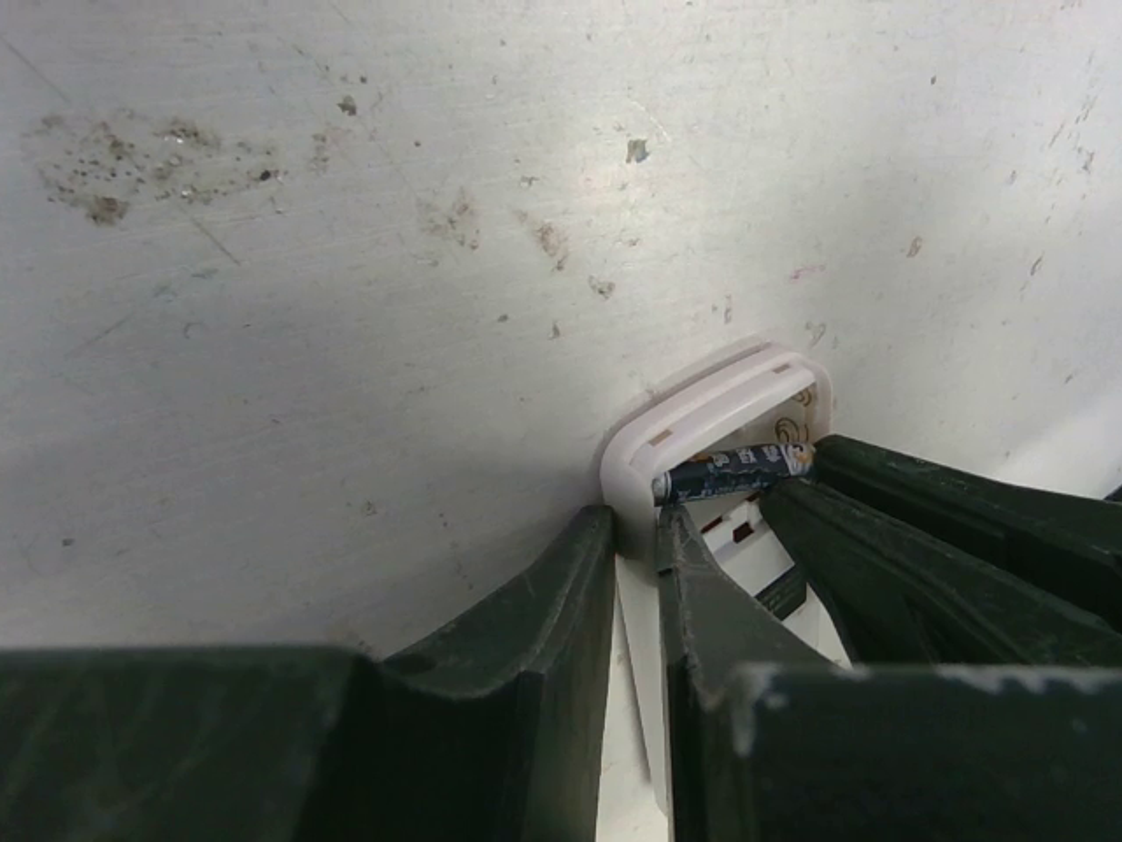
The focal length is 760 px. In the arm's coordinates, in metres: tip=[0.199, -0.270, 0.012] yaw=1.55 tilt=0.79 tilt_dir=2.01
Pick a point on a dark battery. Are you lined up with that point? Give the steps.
Dark battery: at (745, 469)
Where the gripper would land, going straight down: (615, 501)
Error right in the image ≈ 0.023 m
Error up in the image ≈ 0.005 m
Image right, in the arm's axes = (cos(yaw), sin(yaw)) = (cos(1.55), sin(1.55)) = (0.021, 1.000)
Image up, in the arm's axes = (-sin(yaw), cos(yaw)) = (-1.000, 0.021)
Move = error right × image right + error up × image up = 0.023 × (0.021, 1.000) + 0.005 × (-1.000, 0.021) = (-0.005, 0.023) m
Goal = tip + move = (0.199, -0.270) + (-0.005, 0.023) = (0.194, -0.247) m
Length of the move = √((-0.005)² + 0.023²) = 0.024 m
Lined up (within 0.02 m)? 0.024 ≥ 0.02, so no
